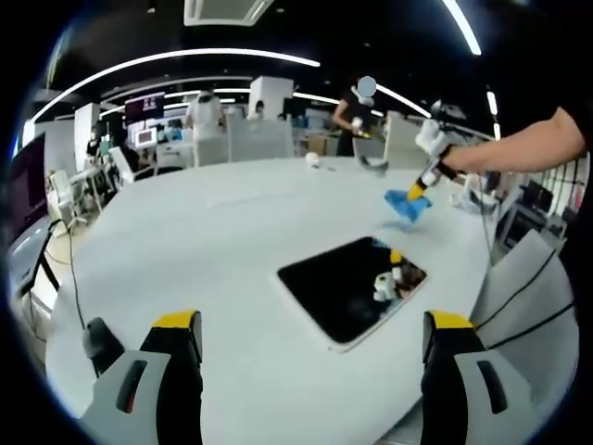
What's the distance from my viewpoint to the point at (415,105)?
408.8 centimeters
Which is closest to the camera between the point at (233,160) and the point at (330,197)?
the point at (330,197)
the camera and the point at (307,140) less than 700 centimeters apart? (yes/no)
yes
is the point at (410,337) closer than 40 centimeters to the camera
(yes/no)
yes
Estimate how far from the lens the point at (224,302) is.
24.0 centimeters
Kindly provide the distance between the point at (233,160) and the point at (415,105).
545.9 centimeters
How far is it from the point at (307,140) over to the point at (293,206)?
407.7 centimeters
